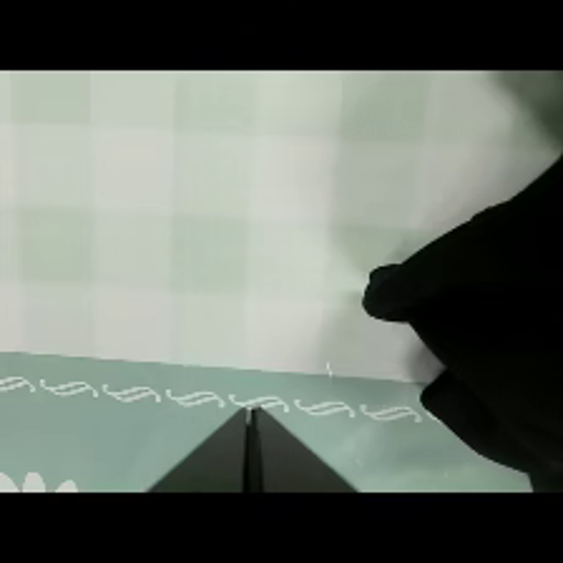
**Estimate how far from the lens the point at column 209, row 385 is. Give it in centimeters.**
33.0

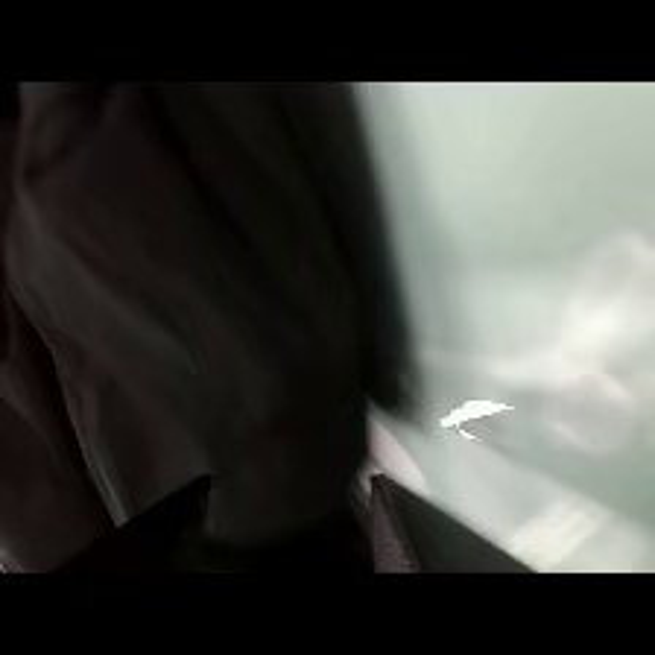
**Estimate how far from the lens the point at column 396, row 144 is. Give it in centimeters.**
13.6

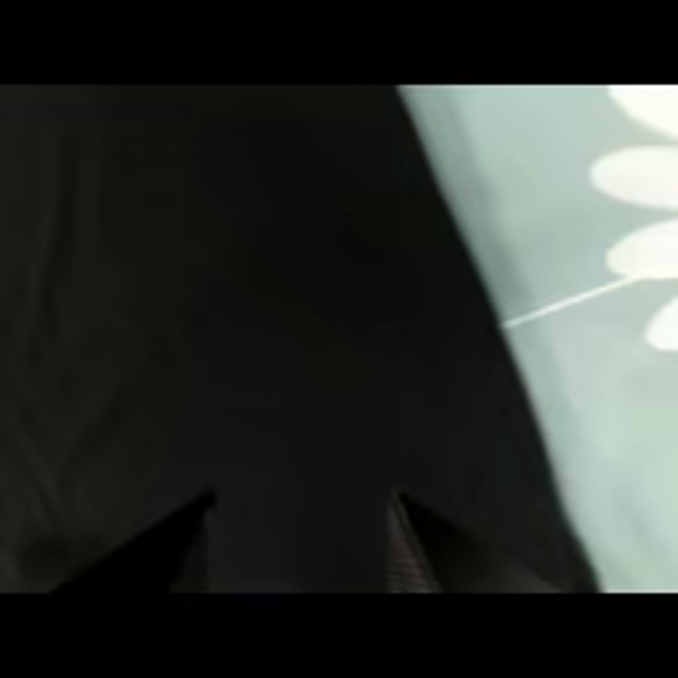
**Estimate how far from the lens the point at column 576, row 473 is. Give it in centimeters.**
22.0

